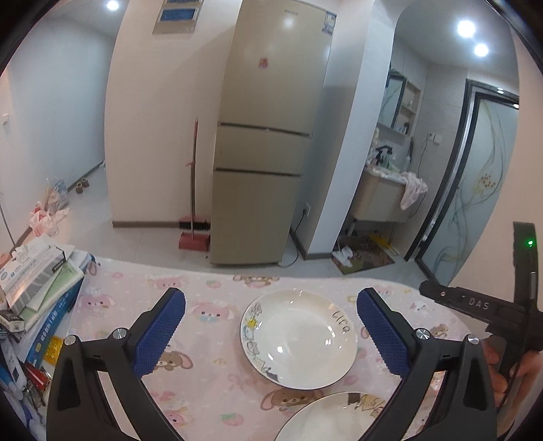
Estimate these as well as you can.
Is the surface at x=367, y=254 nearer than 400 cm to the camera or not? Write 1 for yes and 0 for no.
1

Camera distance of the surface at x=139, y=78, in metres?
Roughly 0.970 m from the viewpoint.

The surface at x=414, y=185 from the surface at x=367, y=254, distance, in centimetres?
Around 84.3 cm.

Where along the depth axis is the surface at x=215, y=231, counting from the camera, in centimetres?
Depth: 126.4 cm.

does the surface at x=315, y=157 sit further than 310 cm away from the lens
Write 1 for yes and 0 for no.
0

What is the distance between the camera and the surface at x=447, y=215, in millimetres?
1572 mm or so.

